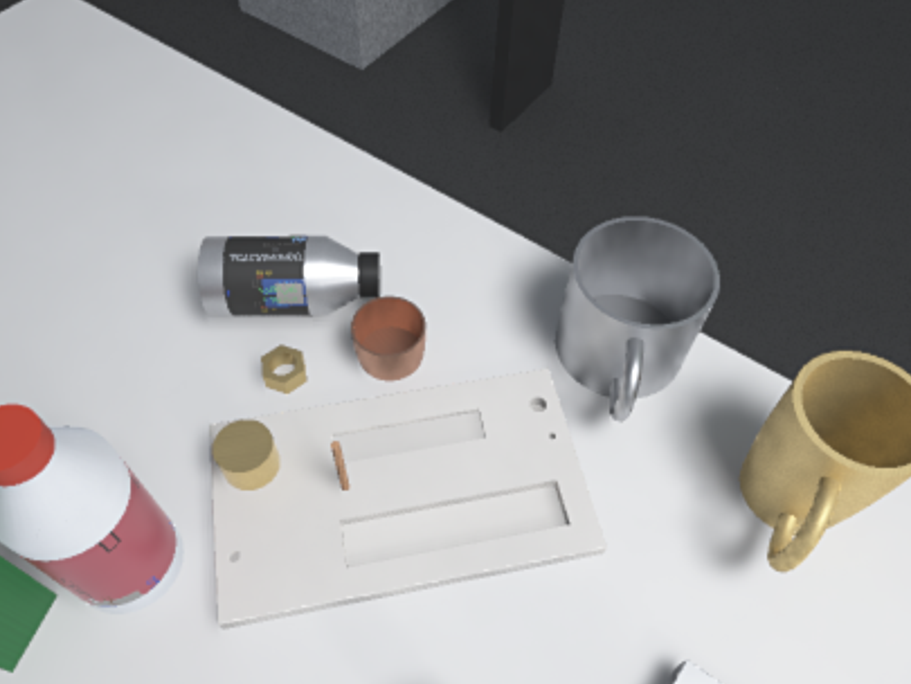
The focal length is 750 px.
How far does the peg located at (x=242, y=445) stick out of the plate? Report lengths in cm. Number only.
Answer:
2.4
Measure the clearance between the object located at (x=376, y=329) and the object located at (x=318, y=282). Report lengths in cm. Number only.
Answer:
0.7
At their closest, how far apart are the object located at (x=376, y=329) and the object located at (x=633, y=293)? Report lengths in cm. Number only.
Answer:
8.5
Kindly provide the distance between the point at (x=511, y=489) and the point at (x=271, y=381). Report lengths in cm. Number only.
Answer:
16.3
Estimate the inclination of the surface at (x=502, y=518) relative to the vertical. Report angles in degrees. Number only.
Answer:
90
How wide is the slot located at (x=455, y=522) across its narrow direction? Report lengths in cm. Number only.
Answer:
2.8
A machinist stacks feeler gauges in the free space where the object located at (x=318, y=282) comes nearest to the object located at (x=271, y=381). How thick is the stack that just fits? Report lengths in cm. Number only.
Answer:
2.1
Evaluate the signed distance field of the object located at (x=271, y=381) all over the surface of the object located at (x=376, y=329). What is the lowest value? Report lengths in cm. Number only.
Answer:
3.3
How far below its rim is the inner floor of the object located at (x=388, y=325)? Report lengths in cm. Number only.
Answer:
2.8
